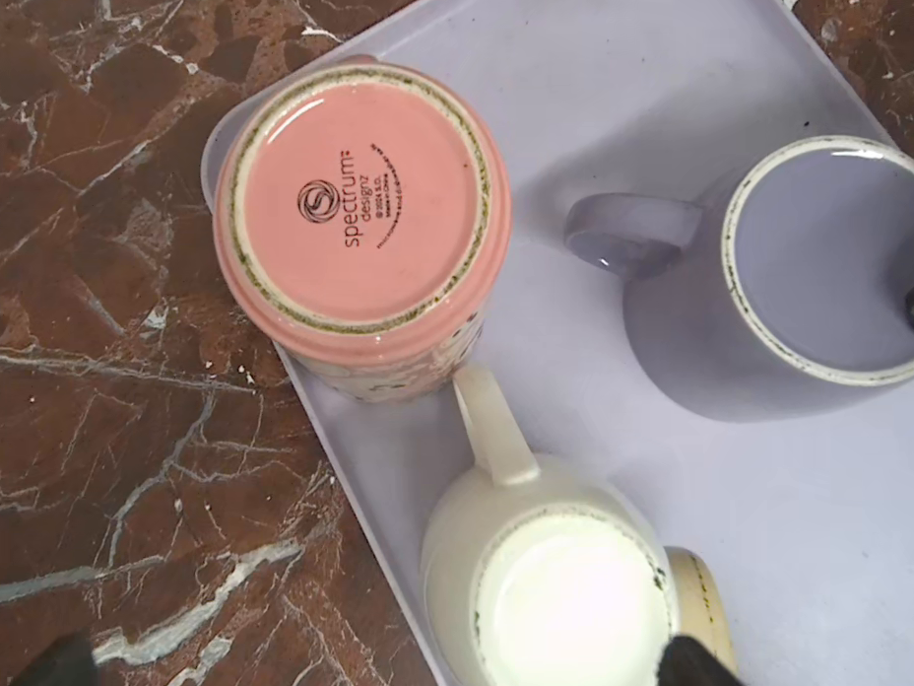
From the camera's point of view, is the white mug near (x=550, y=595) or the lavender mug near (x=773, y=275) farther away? The lavender mug
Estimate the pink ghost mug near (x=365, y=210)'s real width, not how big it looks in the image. 8.2 cm
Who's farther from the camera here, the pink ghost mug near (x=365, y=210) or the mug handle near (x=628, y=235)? The mug handle
